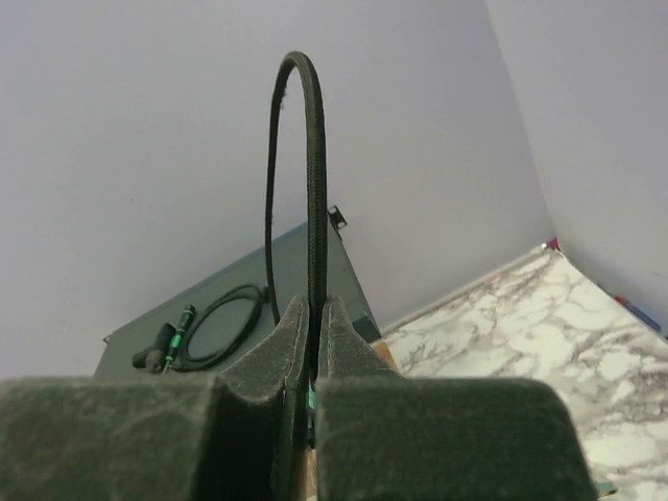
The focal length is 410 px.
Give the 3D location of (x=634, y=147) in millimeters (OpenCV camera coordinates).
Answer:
(360, -127, 490)

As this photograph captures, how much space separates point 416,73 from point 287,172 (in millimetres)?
258

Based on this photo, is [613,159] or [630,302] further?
[630,302]

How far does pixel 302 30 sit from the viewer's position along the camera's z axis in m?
0.58

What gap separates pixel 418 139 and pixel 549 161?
9.10 inches

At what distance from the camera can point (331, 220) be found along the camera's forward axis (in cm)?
66.5

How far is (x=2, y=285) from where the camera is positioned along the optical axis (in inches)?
27.37

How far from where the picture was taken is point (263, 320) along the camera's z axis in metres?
0.53

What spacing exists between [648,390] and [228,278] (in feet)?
2.04

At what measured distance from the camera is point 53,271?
2.279 feet

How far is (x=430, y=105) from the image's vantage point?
2.198 ft

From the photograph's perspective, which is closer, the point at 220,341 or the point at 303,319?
the point at 303,319

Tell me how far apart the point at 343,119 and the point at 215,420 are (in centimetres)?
65.8

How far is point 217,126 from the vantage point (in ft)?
2.04

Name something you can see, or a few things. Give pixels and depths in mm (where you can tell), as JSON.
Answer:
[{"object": "black cable", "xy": [314, 157]}, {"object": "switch", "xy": [339, 271], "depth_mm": 530}]

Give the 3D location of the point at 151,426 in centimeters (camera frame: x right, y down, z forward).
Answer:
(-1.4, 1.4, 3.2)

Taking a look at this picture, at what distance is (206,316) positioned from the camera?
1.985 ft

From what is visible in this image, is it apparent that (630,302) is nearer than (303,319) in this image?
No
